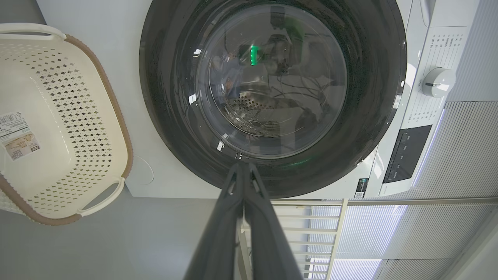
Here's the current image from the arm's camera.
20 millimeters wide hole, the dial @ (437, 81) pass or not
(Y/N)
N

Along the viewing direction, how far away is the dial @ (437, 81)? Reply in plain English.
The z-distance from the camera to the dial @ (437, 81) is 293 millimeters.

